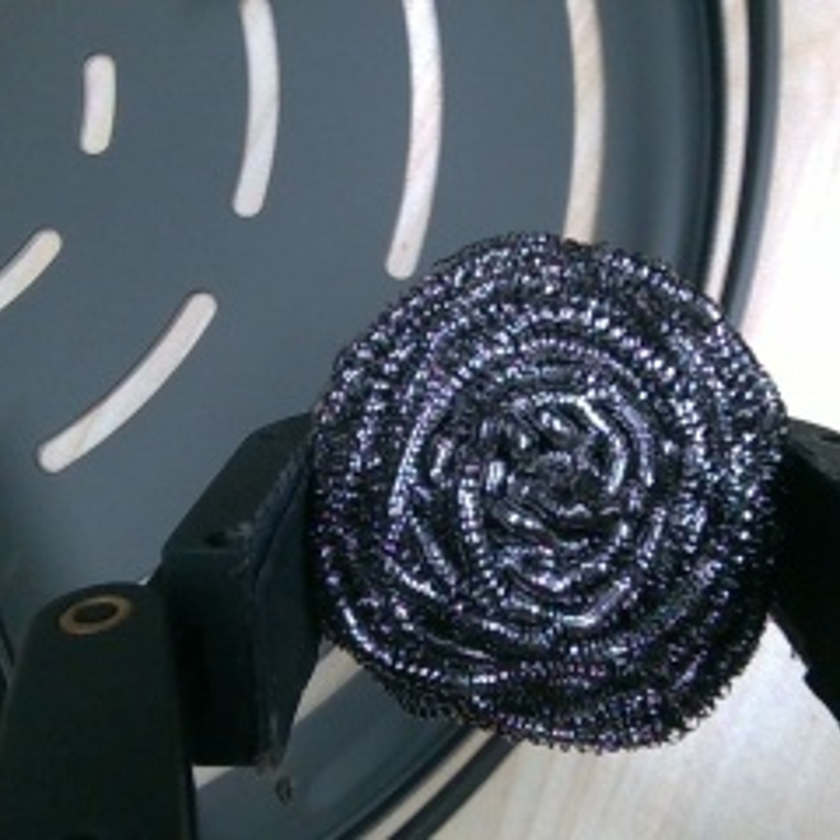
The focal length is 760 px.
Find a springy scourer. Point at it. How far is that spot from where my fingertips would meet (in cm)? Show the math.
Where the fingertips would meet: at (541, 470), depth ~ 11.4 cm
Springy scourer: at (551, 411), depth ~ 8.4 cm
Forward = object depth - fingertip depth = 8.4 - 11.4 = -3.0 cm
Right of the fingertips ~ -0.1 cm
Down from the fingertips ~ -0.8 cm
Total distance = sqrt(forward**2 + right**2 + down**2) = sqrt((-3.0)**2 + (-0.1)**2 + (-0.8)**2) = 3.1 cm
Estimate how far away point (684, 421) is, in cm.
8.5
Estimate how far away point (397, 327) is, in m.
0.088
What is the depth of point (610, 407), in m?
0.084
